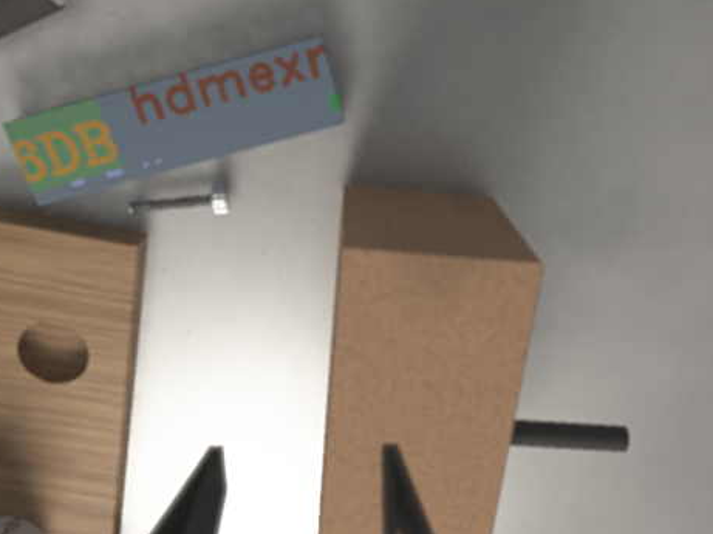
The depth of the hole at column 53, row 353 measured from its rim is 0.006 m.
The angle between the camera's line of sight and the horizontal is 71°.
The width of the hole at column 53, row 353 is 0.018 m.
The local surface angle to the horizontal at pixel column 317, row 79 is 0°.
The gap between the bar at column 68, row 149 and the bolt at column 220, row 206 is 0.006 m.
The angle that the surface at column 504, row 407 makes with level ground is 0°.
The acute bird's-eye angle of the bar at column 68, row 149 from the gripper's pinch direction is 15°.
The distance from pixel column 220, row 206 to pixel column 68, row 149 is 0.036 m.
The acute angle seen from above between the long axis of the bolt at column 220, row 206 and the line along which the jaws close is 6°.
